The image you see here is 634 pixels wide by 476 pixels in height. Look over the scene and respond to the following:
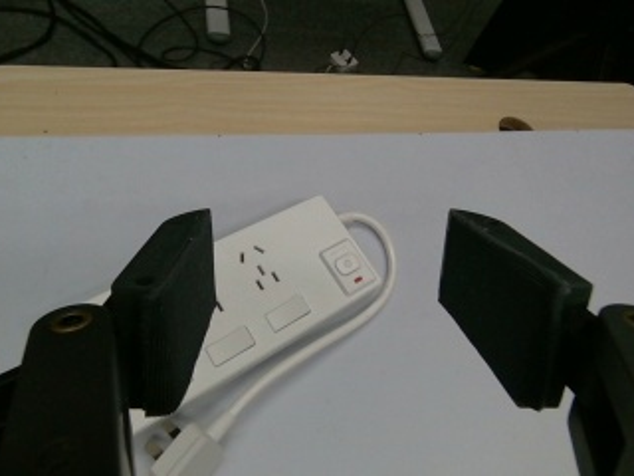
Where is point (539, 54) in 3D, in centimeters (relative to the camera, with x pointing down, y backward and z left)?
(-53.2, -126.6, -64.5)

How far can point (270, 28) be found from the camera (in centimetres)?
141.1

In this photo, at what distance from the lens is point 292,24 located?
144.8cm

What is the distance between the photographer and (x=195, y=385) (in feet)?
0.840

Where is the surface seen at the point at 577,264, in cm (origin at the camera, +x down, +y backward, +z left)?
(2.5, -40.4, -24.0)

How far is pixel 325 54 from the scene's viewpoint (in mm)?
1423

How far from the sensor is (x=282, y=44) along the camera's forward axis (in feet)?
4.563

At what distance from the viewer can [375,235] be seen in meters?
0.365

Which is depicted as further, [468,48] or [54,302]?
[468,48]

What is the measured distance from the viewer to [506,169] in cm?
43.6

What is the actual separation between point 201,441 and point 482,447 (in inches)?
7.76

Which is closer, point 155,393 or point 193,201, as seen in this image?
point 155,393

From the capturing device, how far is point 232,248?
0.990ft

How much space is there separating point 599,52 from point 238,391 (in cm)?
132.4

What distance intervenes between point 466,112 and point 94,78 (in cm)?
39.1

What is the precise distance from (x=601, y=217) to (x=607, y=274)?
2.59 inches

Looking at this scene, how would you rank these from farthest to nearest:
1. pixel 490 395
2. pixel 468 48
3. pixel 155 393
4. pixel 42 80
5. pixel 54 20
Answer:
pixel 468 48
pixel 54 20
pixel 42 80
pixel 490 395
pixel 155 393

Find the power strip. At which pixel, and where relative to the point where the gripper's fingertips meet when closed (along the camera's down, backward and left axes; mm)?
(280, 288), offset (33, -185, 31)
